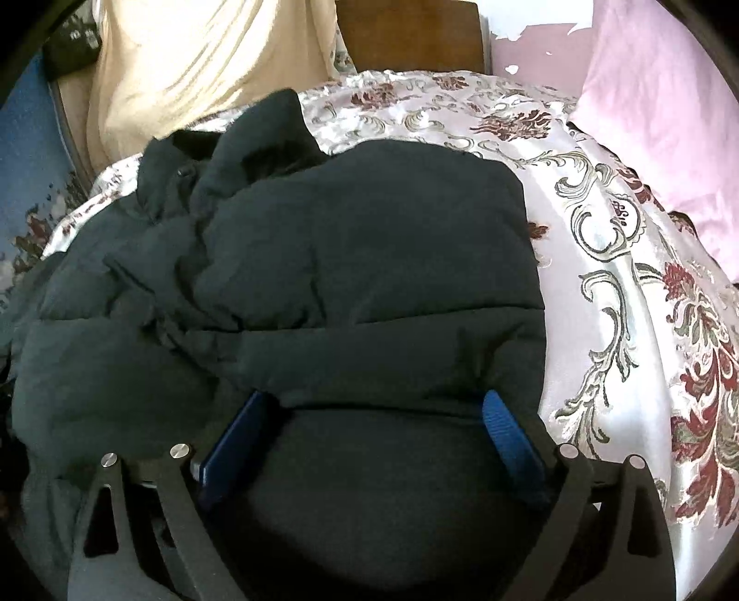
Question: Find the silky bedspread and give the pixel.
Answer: <600, 287>

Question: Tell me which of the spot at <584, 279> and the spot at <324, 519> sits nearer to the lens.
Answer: the spot at <324, 519>

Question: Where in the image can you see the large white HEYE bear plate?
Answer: no large white HEYE bear plate in view

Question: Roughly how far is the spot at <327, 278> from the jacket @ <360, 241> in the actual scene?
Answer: approximately 2.3 centimeters

